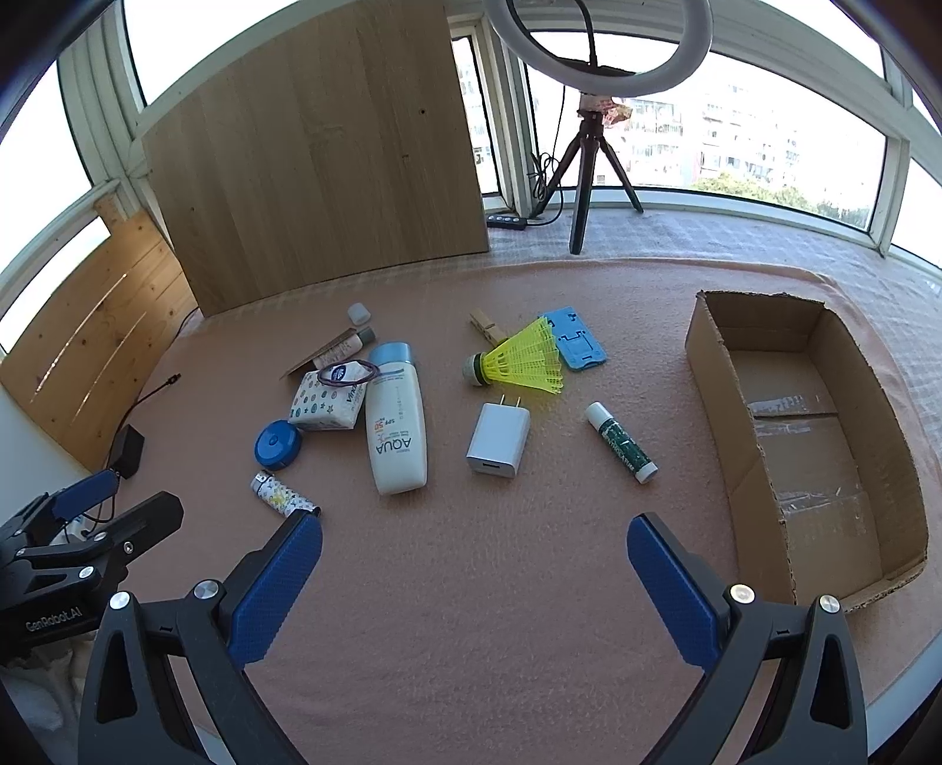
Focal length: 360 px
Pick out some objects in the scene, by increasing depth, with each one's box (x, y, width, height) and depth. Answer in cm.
- green glue stick: [585, 402, 73, 82], 23.0 cm
- white power adapter: [466, 397, 64, 81], 24.6 cm
- yellow shuttlecock: [462, 317, 101, 77], 25.8 cm
- white sunscreen bottle: [366, 342, 61, 153], 26.6 cm
- white tissue pack: [288, 360, 80, 71], 28.6 cm
- blue round cap: [254, 420, 47, 50], 29.2 cm
- blue plastic card: [543, 307, 64, 63], 30.5 cm
- blue round cap: [369, 342, 45, 25], 31.6 cm
- wooden clothespin: [470, 308, 39, 40], 32.5 cm
- black tripod: [532, 109, 112, 145], 34.4 cm

